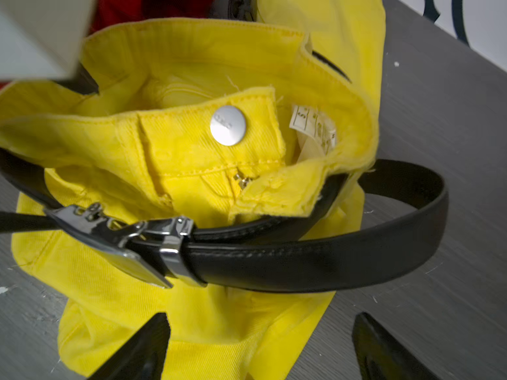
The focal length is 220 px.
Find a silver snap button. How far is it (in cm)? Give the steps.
Position in the image: (228, 126)
Endpoints: (210, 125), (246, 125)
Span in the image = 246 - 210 = 36 px
Actual span ≈ 1.9 cm
Distance = focal length · actual span / span in the image = 220 · 1.9 / 36 = 11.6 cm
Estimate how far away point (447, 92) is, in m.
0.31
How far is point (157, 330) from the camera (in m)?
0.08
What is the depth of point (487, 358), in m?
0.23
